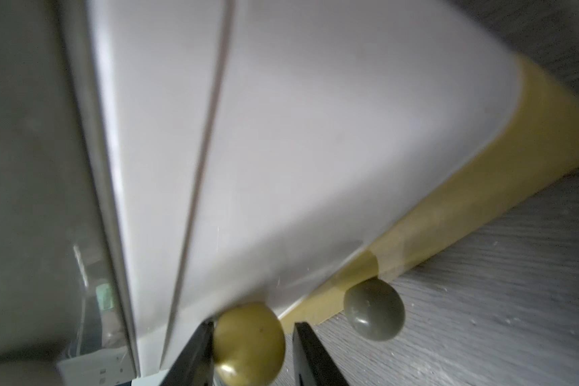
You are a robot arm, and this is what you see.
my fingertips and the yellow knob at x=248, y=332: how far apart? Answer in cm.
1.9cm
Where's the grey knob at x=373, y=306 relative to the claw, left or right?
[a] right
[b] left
a
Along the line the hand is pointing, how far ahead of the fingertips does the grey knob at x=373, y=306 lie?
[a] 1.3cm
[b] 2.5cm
a
